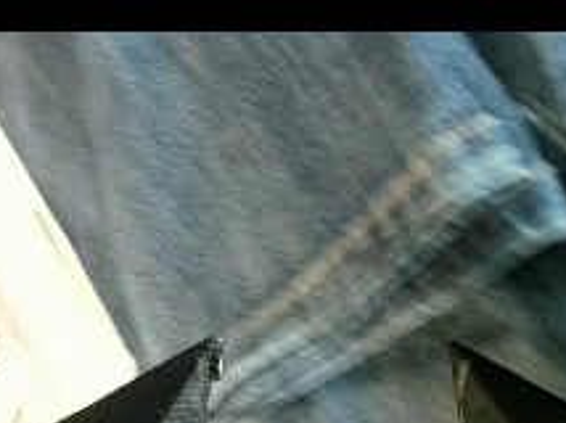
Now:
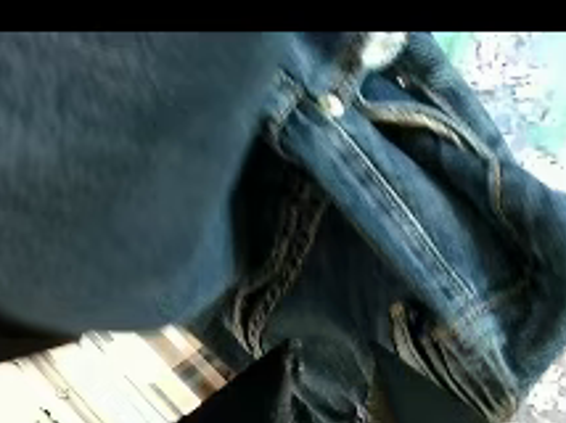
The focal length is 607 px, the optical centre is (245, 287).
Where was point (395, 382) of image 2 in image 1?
on the gripper
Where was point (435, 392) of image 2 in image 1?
on the gripper
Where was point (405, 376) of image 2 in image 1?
on the gripper
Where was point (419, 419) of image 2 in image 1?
on the gripper
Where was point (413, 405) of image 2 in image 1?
on the gripper
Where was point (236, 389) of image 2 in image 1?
on the gripper
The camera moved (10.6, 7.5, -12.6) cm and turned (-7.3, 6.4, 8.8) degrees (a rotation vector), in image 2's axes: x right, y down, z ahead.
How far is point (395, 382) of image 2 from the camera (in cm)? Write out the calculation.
In image 1: it moves with the camera, so can't triangulate
Estimated depth ≈ 13.4 cm
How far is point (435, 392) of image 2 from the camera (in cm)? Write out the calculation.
In image 1: it moves with the camera, so can't triangulate
Estimated depth ≈ 12.9 cm
